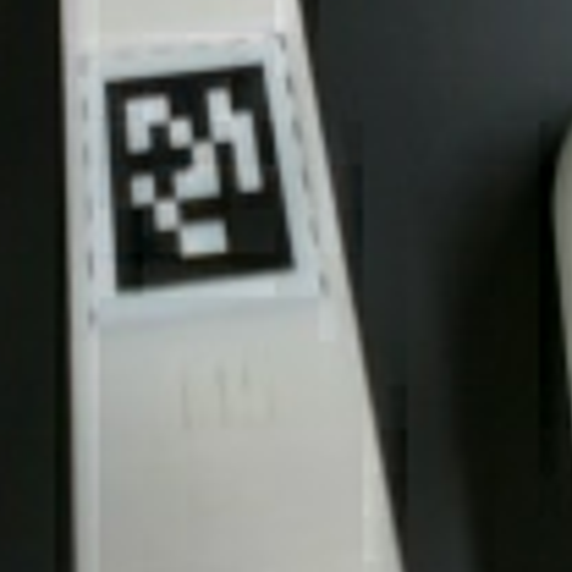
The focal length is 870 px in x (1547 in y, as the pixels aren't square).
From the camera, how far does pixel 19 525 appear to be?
0.567ft

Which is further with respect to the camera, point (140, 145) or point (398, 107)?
point (398, 107)

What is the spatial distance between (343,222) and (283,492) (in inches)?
3.88

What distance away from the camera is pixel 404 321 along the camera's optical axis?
0.187 meters

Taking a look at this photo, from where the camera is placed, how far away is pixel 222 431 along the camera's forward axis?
9.0 centimetres

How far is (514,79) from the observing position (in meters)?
0.191

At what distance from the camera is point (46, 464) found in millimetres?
174

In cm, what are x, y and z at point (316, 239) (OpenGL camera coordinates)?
(0.3, 0.3, -10.1)

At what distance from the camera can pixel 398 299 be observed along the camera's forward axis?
187 millimetres

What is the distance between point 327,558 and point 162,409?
19 millimetres

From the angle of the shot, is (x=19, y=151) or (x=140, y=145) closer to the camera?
(x=140, y=145)

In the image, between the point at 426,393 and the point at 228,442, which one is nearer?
the point at 228,442

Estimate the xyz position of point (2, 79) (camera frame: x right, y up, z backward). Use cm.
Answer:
(-5.7, 2.4, -17.2)

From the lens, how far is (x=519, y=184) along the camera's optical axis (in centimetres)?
19.1

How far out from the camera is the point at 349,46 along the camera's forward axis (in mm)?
185

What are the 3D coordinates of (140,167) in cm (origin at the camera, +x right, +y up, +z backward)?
(-1.7, 0.8, -10.2)

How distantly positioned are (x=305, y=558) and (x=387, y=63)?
109mm

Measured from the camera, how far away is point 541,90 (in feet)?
0.629

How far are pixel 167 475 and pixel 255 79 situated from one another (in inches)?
1.33

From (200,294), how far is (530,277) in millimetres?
113

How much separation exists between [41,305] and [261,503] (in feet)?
0.324
